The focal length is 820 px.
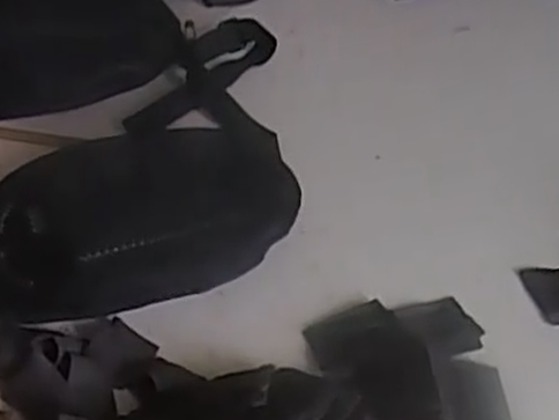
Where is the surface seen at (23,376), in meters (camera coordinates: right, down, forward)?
(-0.160, 0.105, 0.497)

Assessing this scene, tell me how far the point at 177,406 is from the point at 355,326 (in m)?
0.152

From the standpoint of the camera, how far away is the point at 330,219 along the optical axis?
0.882 metres

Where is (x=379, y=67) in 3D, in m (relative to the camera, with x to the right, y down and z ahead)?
(0.097, -0.145, 0.876)

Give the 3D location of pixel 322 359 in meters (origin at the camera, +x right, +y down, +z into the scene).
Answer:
(0.026, 0.097, 0.554)

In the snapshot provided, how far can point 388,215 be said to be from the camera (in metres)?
0.912

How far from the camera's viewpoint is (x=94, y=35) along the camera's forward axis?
74.0 cm

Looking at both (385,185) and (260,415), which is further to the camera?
(385,185)

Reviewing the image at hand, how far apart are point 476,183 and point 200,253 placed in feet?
1.553

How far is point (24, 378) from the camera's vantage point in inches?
19.58

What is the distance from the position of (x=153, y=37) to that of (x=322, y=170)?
22.3cm

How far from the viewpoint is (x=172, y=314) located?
0.561m

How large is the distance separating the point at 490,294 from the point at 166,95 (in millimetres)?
336

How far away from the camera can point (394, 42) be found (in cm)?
88.5

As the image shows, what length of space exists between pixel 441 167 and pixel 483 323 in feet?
1.197

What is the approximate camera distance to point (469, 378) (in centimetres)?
54.7

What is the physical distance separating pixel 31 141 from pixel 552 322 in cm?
42.9

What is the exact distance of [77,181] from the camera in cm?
58.8

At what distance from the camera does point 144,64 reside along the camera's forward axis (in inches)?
30.46
